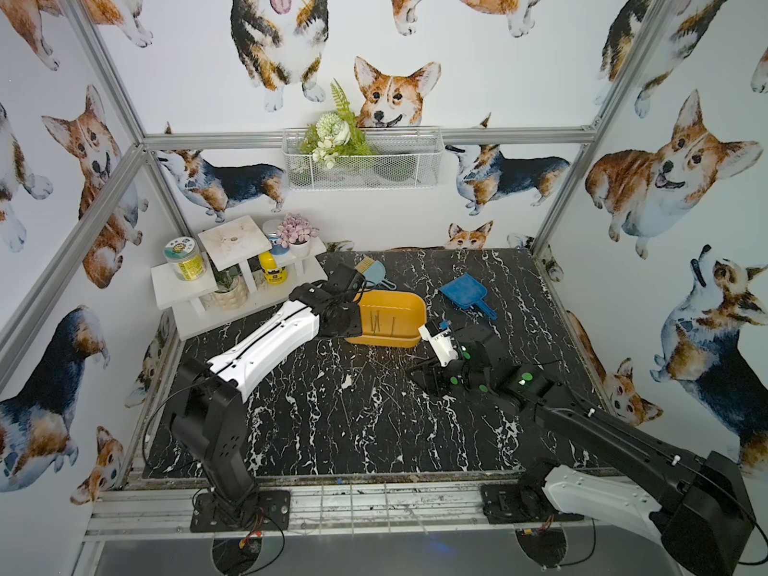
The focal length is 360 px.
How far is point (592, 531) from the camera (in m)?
0.727
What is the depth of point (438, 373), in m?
0.692
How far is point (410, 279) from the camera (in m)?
1.171
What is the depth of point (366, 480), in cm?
80.8
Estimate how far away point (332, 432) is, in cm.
86.0
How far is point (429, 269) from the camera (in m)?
1.200
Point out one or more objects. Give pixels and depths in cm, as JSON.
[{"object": "green white artificial plant", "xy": [332, 136], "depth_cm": 80.4}, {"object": "blue plastic scoop", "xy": [466, 291], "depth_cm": 113.5}, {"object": "pink flowers in white pot", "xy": [294, 233], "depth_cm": 92.9}, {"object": "white tiered shelf", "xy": [238, 277], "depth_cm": 105.1}, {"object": "green lidded glass jar", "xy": [183, 253], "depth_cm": 90.2}, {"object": "small plant in woven pot", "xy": [231, 294], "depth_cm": 102.4}]
